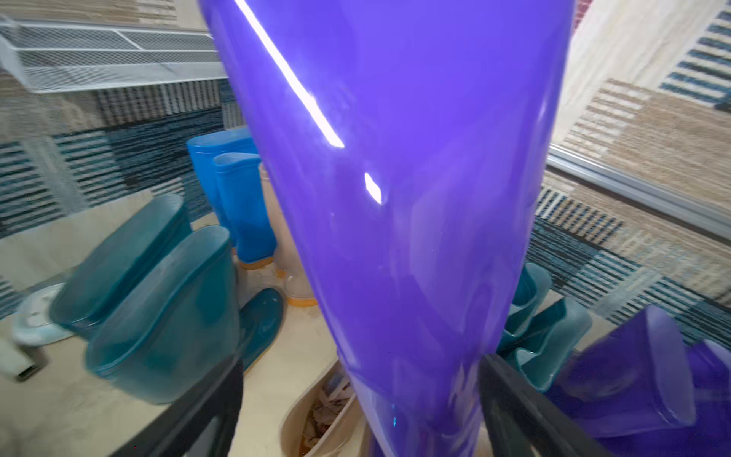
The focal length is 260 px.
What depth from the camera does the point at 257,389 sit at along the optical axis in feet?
1.459

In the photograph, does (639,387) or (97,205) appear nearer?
(639,387)

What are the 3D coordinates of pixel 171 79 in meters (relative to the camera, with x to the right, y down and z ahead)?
(-0.367, -0.264, 0.497)

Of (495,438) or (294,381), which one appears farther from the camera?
(294,381)

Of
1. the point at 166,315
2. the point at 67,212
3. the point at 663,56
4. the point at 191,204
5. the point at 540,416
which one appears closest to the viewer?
the point at 540,416

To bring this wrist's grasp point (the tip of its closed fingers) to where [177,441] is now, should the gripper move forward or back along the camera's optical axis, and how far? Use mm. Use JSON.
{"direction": "back", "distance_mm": 32}

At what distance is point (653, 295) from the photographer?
1.719ft

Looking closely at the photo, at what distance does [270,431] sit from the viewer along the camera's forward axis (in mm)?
408

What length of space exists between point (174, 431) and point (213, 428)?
0.073 feet

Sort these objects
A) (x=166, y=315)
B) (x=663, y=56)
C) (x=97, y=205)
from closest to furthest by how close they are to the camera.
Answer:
1. (x=166, y=315)
2. (x=663, y=56)
3. (x=97, y=205)

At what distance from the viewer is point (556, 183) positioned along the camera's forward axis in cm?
52.3

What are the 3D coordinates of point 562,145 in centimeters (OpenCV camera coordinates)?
(38.3, -14.3, 48.7)

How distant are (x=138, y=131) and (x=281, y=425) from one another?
602 mm

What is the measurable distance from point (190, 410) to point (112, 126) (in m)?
0.653

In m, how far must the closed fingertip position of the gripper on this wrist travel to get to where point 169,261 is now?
0.288

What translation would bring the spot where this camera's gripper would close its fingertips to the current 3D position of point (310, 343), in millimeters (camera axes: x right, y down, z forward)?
(-103, 171, 426)

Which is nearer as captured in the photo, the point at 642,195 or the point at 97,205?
the point at 642,195

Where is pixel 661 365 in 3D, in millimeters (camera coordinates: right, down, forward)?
(371, 161, 316)

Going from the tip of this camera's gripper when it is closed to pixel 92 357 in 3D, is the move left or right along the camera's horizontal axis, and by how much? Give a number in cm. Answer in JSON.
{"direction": "left", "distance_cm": 21.7}

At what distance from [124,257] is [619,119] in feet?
2.397

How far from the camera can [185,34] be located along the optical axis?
0.511 m

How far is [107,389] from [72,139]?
406mm

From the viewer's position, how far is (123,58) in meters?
0.431

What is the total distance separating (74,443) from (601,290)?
966mm

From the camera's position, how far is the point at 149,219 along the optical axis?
308 millimetres

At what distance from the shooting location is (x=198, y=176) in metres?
0.484

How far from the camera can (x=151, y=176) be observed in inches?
23.43
